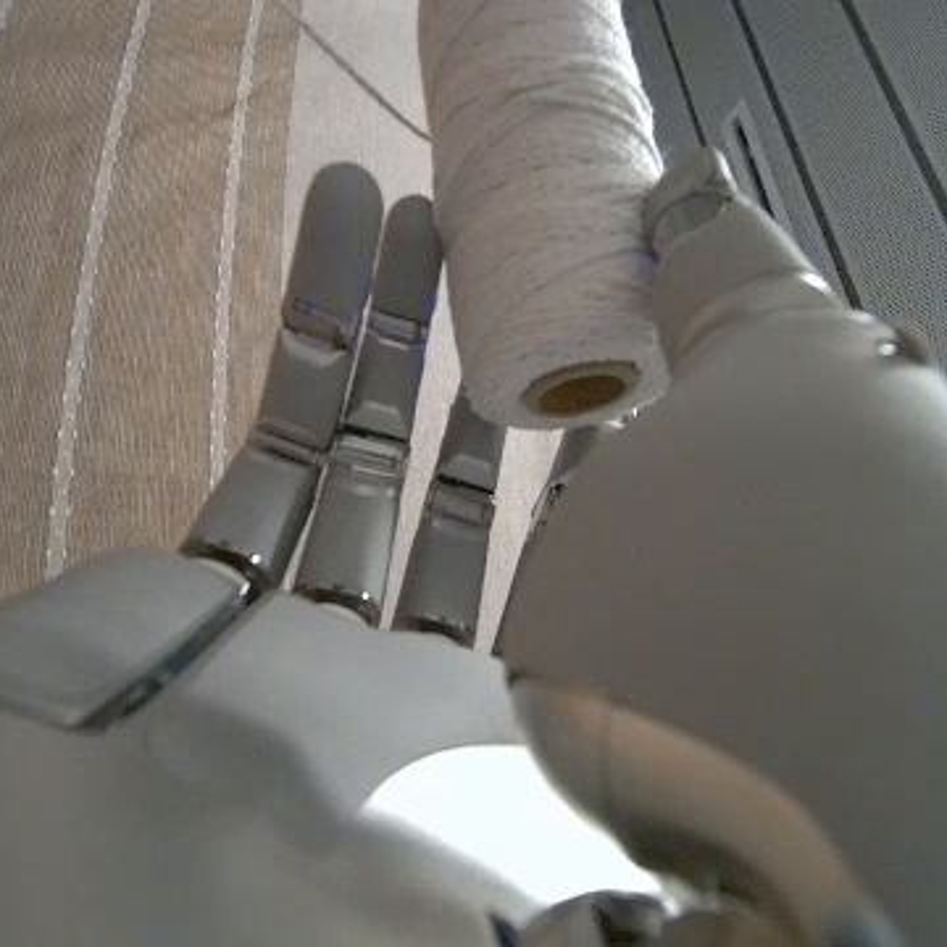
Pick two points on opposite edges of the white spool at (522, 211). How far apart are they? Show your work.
Physical size: about 4.2 cm
Edge pixels: (438, 219), (640, 200)
Apparent size = sqrt((640 - 438)^2 + (219 - 200)^2) = 203 px
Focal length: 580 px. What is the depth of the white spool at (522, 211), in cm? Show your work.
Distance from the camera = focal length * physical size / apparent size = 580 * 4.2 / 203 = 12.0 cm
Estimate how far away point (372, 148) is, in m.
0.736
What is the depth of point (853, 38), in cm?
116.0
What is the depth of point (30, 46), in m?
0.544
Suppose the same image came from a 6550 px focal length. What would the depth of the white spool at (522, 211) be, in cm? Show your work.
Distance from the camera = focal length * physical size / apparent size = 6550 * 4.2 / 203 = 135.5 cm
